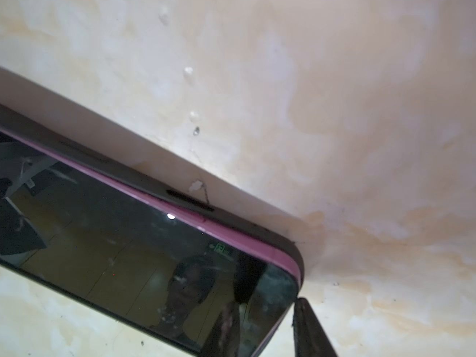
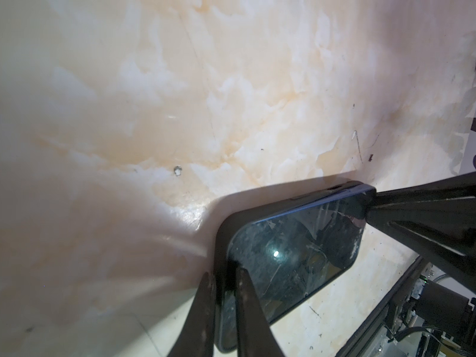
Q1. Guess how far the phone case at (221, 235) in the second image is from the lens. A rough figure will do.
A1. 10 cm

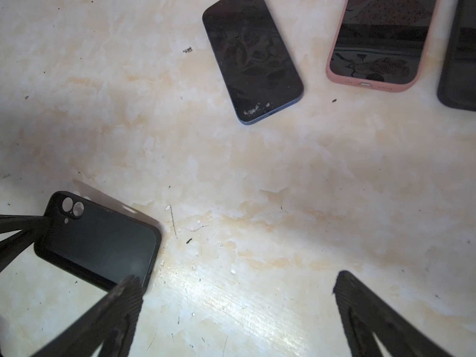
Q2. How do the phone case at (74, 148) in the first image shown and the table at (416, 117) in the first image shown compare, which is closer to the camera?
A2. the table

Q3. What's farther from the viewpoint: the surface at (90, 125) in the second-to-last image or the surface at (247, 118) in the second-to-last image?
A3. the surface at (247, 118) in the second-to-last image

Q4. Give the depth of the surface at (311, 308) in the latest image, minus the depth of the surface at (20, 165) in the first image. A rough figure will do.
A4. 7 cm

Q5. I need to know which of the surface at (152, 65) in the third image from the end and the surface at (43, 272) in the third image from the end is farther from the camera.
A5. the surface at (43, 272) in the third image from the end

